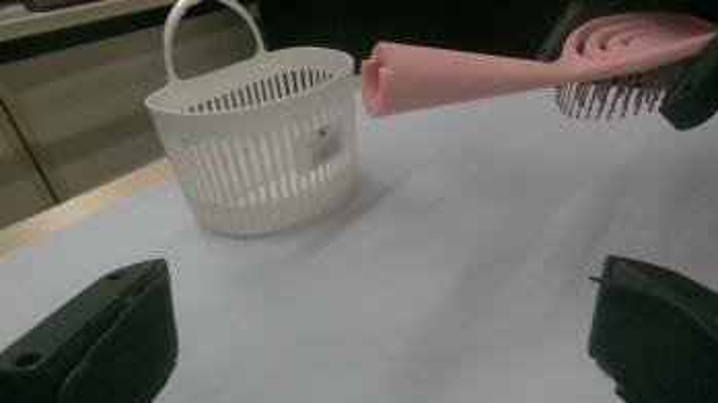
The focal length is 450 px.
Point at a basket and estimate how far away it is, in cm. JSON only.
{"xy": [254, 120], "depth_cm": 27.9}
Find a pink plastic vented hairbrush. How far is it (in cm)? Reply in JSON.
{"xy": [626, 50], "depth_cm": 20.5}
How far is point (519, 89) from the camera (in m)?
0.20
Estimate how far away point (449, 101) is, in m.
0.19
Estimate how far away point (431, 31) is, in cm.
115.1
